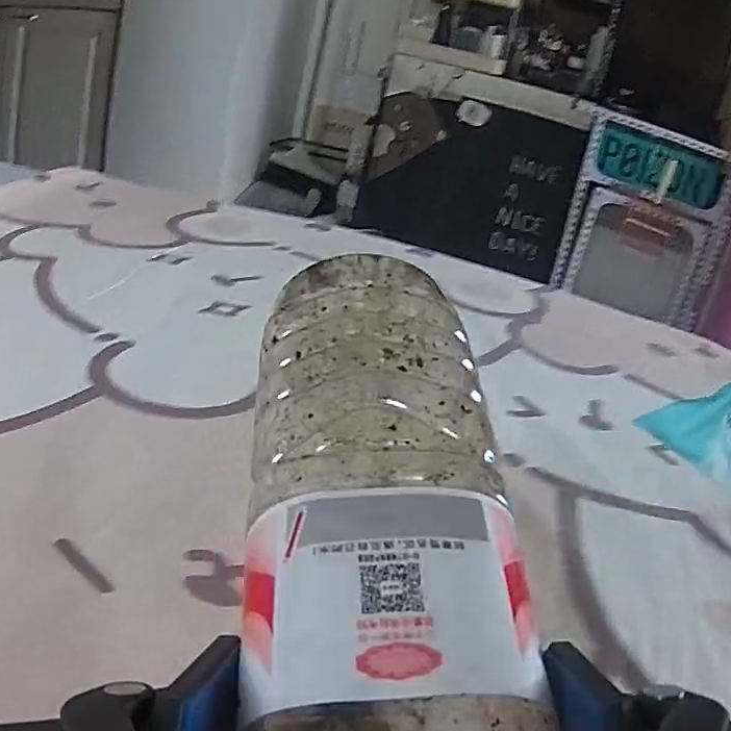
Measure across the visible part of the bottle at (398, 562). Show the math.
Actual span ≈ 5.0 cm
Opposite edges: (247, 556), (521, 568)
Span in pixels = √((521 - 247)² + (568 - 556)²) = 274 px
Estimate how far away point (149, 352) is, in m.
0.441
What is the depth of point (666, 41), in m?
2.018
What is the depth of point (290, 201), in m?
2.341
